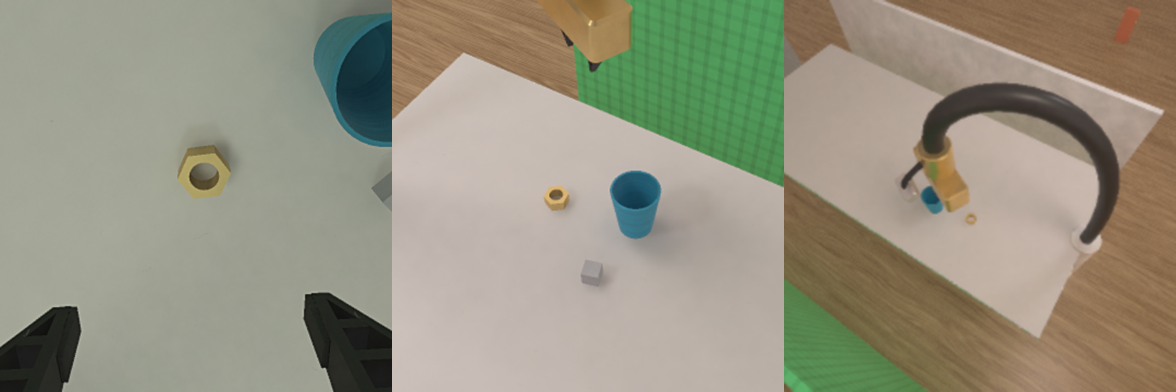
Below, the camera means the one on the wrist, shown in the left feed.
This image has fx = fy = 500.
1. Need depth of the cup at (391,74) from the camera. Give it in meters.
about 0.311m
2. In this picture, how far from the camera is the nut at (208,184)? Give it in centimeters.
about 35.3cm
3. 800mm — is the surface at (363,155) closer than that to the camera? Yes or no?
yes
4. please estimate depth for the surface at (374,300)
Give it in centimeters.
about 41.1cm
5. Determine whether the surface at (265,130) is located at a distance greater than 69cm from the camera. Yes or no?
no
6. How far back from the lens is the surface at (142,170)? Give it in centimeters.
about 35.7cm
